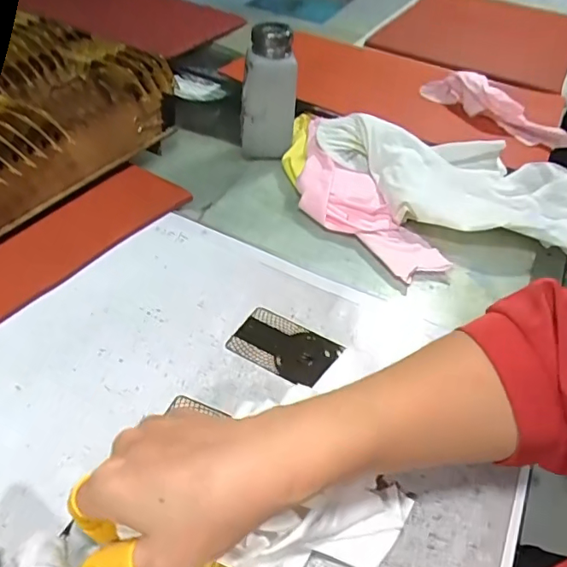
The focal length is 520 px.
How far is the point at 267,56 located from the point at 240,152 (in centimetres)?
11.0

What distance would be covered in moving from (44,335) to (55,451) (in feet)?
0.293

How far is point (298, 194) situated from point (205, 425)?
314 millimetres

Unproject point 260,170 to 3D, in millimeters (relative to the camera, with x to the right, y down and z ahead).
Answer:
(-24, -121, 554)

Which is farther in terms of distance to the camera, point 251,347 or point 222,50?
point 222,50

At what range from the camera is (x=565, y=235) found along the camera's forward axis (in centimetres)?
48.2

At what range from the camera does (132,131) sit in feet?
1.634

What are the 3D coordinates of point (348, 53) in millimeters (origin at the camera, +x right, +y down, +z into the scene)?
(101, -357, 807)

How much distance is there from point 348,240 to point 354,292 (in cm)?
7.0

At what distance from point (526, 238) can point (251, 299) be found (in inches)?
10.38

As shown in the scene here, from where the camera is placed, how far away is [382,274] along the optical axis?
447mm

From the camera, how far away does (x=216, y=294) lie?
410 millimetres

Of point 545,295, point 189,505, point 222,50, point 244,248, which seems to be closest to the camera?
point 189,505

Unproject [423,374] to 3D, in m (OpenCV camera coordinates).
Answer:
(0.073, 0.047, 0.271)

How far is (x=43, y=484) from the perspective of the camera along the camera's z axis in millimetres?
290

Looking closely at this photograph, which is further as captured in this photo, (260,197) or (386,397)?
(260,197)

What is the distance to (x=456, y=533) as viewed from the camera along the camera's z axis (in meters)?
0.290

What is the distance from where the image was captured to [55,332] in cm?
36.3

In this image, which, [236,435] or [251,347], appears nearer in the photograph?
[236,435]

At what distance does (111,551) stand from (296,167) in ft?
1.301

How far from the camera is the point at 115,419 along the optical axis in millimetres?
321

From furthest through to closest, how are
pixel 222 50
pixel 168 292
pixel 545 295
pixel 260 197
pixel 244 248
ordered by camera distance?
pixel 222 50
pixel 260 197
pixel 244 248
pixel 168 292
pixel 545 295

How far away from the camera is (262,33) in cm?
50.0
